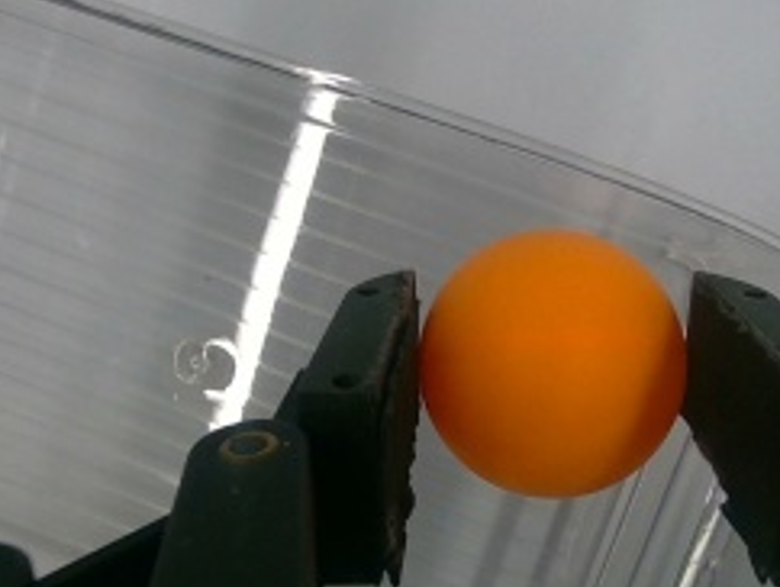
(1) Tell me the width of the orange ball at 555,362 in the real world.
A. 2 cm B. 3 cm
Solution: B
